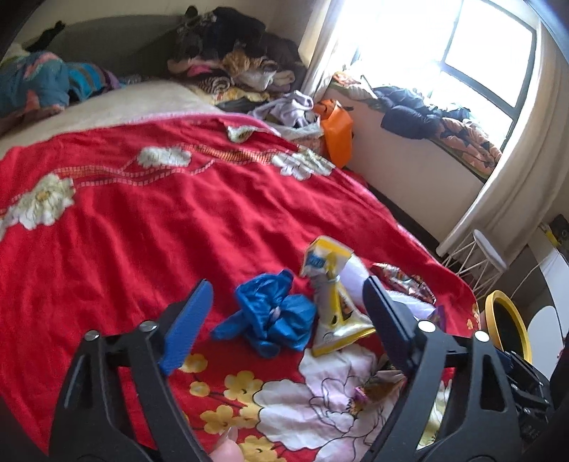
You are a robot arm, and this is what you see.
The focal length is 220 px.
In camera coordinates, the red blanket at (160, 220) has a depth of 220 mm.
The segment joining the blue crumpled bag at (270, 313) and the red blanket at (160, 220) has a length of 160 mm.
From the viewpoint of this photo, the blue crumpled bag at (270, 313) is 163 mm away.
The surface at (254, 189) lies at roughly 327 mm from the camera.
